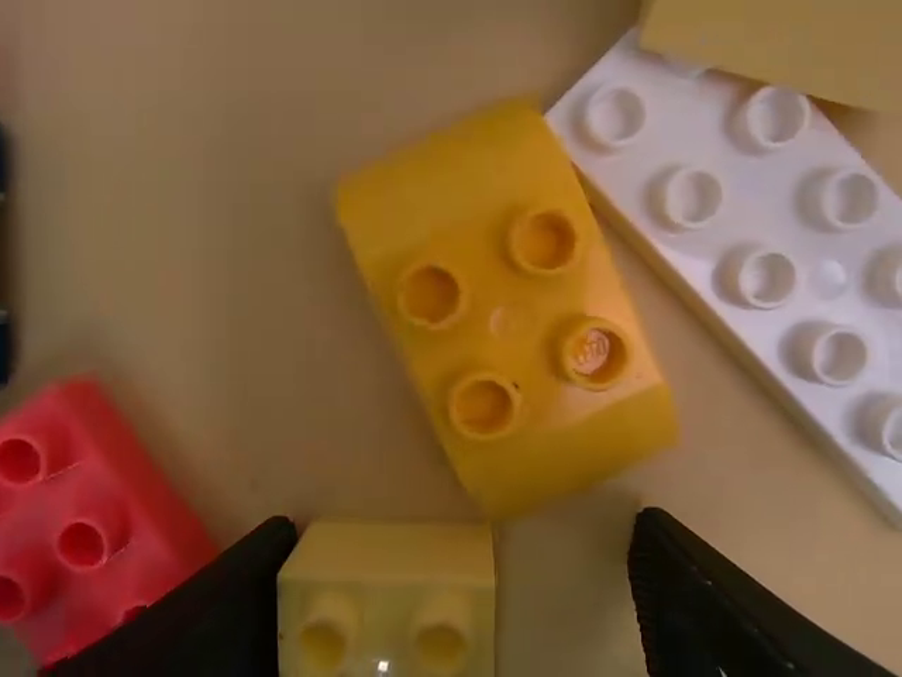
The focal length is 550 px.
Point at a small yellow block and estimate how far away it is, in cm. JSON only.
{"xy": [388, 584], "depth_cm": 8.1}
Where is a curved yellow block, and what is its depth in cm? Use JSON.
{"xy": [501, 302], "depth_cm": 7.7}
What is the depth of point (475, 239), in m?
0.077
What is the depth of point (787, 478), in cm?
9.8
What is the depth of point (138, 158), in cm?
9.5
